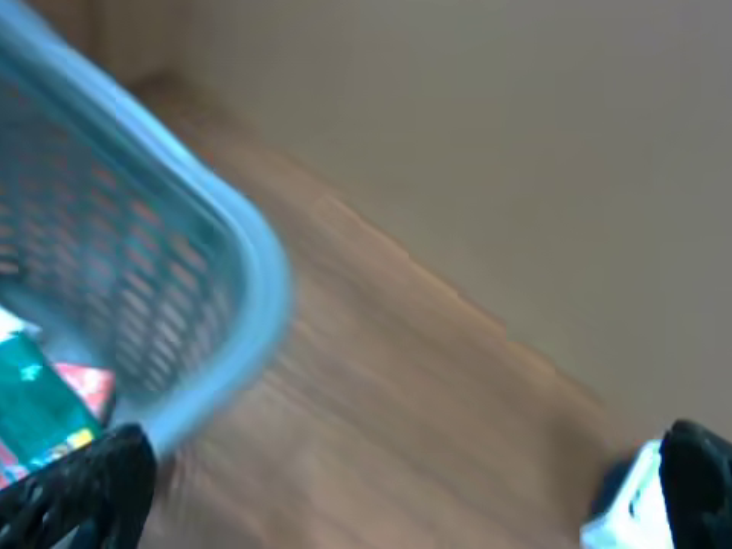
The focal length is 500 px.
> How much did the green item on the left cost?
I can't tell from a photo
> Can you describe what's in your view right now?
A blurry view shows a blue plastic basket with green and red items in it on a brown wood-look surface, with a plain wall behind, dark gripper fingers at the lower corners and a white and dark object at the lower right.
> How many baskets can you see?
One
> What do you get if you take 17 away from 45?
28
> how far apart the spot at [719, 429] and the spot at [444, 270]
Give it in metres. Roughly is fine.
approximately 0.39 meters
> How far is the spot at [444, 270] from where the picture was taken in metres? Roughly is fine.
approximately 0.66 meters
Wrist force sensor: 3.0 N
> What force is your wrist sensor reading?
My wrist force sensor reads 3.0 N.
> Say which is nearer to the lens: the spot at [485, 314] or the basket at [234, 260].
the basket at [234, 260]
